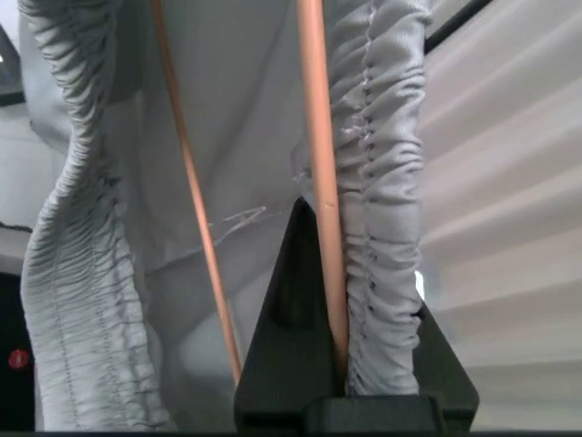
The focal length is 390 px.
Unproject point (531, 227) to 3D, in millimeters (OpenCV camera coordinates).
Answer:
(717, 27, 1149)

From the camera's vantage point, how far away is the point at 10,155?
3.060 ft

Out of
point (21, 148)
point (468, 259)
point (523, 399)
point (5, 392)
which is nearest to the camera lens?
point (5, 392)

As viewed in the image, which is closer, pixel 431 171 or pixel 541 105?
pixel 541 105

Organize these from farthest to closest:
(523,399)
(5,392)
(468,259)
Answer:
(468,259) → (523,399) → (5,392)

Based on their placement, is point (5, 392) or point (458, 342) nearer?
point (5, 392)

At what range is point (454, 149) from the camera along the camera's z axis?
1.402 m

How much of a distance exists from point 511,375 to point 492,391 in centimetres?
8.6

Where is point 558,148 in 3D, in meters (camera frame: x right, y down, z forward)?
(0.759, -0.198, 1.091)

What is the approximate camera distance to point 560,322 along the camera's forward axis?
1060 mm

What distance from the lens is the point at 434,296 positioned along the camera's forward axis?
141.1 cm

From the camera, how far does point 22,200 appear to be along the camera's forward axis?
3.007 ft

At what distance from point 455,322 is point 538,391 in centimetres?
31.9

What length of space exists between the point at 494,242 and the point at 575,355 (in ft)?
1.256

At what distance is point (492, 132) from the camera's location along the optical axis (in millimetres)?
1269

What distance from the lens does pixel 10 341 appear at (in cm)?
62.8

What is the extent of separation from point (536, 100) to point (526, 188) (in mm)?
265

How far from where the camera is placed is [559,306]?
1.066 metres

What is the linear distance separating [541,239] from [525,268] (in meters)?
0.099

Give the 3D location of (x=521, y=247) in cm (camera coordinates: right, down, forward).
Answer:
(70.3, 8.7, 117.5)

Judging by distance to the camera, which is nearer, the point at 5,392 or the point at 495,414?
the point at 5,392

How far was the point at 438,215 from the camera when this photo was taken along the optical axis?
4.726 ft

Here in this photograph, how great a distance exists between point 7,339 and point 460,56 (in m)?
1.501
